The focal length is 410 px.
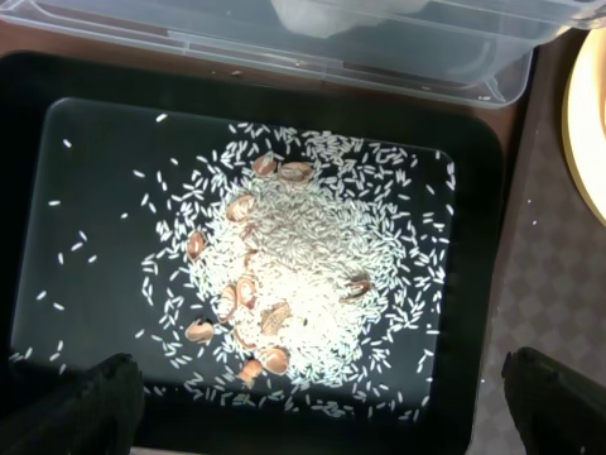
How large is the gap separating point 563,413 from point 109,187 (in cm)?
24.4

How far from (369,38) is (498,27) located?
6.9 cm

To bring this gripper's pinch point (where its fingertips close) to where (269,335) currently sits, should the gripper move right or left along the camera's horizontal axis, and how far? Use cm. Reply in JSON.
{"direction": "left", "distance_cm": 2.2}

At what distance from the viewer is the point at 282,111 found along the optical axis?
23.7 centimetres

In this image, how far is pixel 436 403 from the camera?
0.24 meters

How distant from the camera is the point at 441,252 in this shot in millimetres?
243

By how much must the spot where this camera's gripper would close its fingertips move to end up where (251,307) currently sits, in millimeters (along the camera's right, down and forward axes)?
(-33, 13, 145)

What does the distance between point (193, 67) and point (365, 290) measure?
0.543 feet

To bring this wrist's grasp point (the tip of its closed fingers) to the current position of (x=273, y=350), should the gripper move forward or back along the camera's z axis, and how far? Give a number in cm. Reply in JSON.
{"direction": "forward", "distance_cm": 14.5}

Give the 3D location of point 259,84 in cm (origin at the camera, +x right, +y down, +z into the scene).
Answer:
(-2.5, -8.4, 24.2)

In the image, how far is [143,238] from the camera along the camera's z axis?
0.24 metres

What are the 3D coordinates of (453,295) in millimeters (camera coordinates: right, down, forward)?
(89, 40, 239)

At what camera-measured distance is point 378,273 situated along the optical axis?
9.52 inches

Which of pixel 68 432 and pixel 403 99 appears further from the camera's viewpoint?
pixel 403 99

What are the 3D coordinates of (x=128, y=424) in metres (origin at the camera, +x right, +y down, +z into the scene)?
(-0.039, 0.044, 0.092)

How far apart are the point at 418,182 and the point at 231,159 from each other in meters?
0.11

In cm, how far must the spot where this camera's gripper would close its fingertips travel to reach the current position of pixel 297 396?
15.9

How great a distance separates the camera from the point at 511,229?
0.24 meters

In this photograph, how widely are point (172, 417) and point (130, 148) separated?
0.16 m

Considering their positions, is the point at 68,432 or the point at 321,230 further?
the point at 321,230

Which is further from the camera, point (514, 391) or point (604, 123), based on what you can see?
point (604, 123)

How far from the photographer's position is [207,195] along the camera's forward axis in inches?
9.60

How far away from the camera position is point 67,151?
24.6cm

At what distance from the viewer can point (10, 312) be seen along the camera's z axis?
0.24m

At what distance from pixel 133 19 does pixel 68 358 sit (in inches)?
7.94
